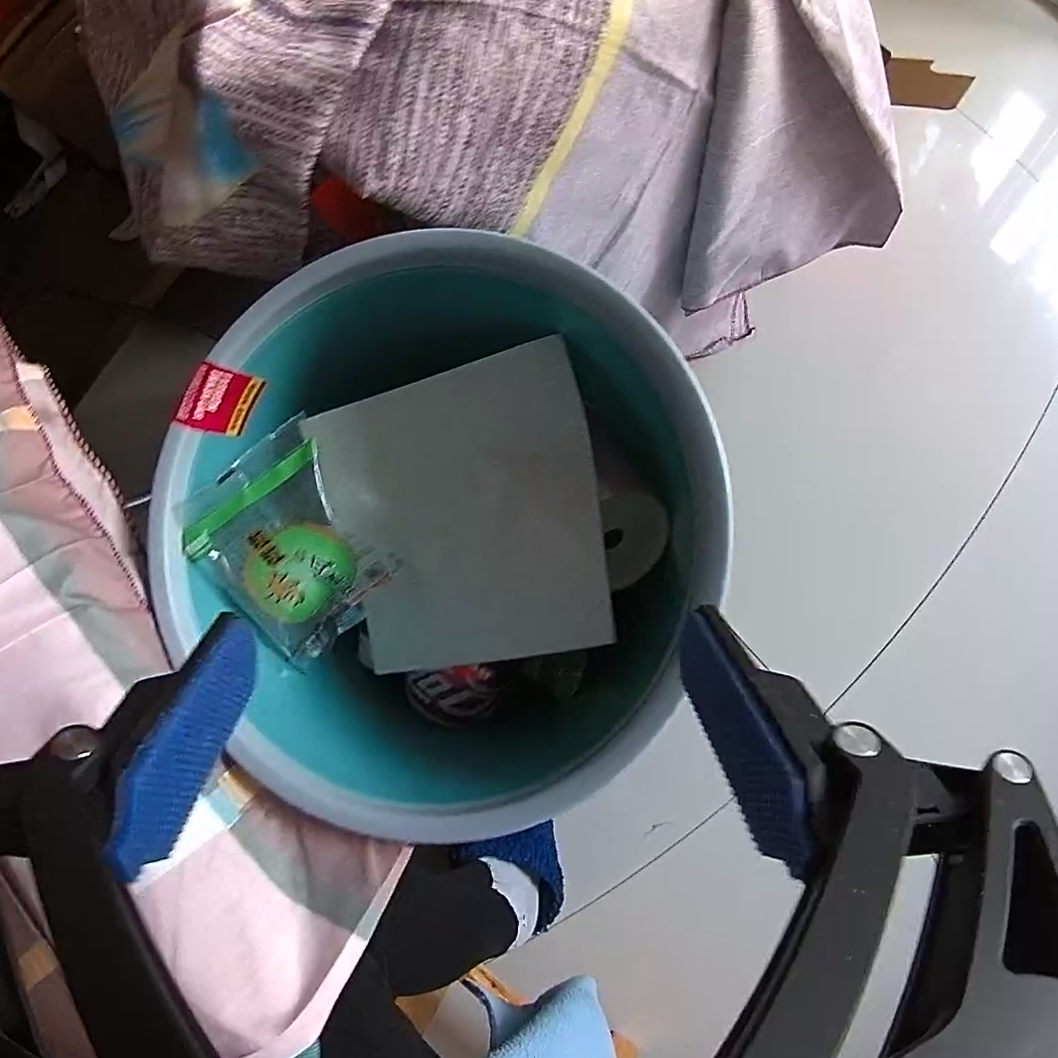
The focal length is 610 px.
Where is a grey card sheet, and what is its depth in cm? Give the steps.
Pixel: (478, 503)
Edge pixels: (432, 378), (512, 657)
Size in the image = √((512 - 432)² + (657 - 378)²) = 290 px
Actual size ≈ 12.5 cm
Distance from the camera = focal length · actual size / size in the image = 610 · 12.5 / 290 = 26.3 cm
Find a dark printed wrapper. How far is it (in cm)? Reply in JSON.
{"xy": [453, 692], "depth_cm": 29.3}
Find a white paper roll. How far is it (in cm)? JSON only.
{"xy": [637, 533], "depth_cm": 26.3}
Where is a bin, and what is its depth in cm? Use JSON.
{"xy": [200, 414], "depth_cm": 25.5}
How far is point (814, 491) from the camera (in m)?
0.58
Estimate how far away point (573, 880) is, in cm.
55.4
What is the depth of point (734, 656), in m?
0.09
